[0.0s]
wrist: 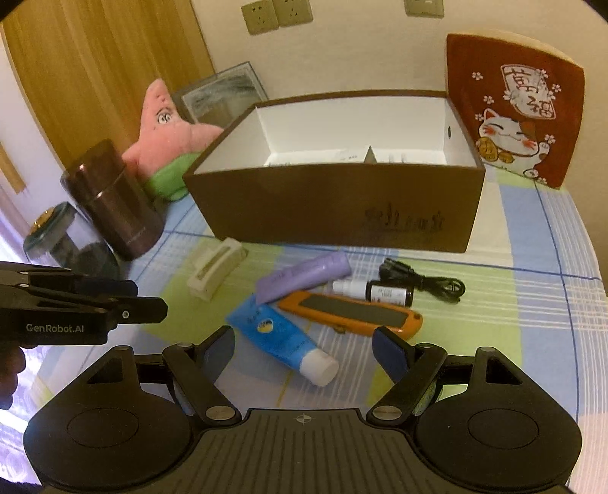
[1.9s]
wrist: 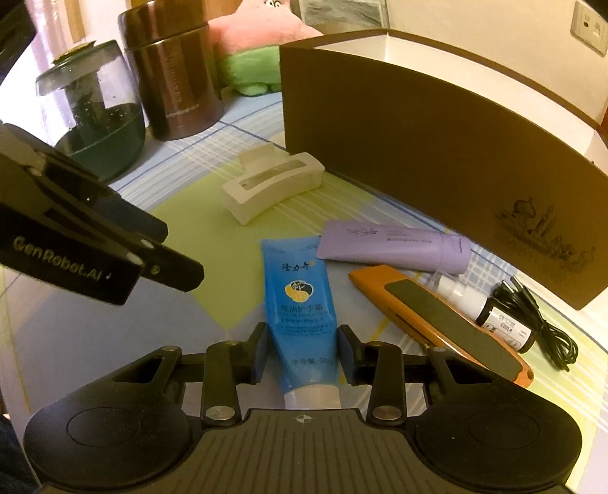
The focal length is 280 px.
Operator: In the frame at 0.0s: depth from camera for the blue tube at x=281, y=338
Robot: 10.6 inches
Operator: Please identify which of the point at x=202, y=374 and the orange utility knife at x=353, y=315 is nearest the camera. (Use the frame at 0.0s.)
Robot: The point at x=202, y=374
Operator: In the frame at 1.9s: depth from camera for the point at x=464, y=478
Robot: 1.3 inches
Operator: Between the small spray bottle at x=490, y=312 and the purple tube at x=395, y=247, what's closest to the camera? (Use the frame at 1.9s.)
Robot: The small spray bottle
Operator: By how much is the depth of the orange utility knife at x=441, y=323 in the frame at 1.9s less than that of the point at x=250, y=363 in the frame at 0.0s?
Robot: 4.7 inches
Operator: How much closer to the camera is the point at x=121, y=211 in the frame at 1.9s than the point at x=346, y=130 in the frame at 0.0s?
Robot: 12.5 inches
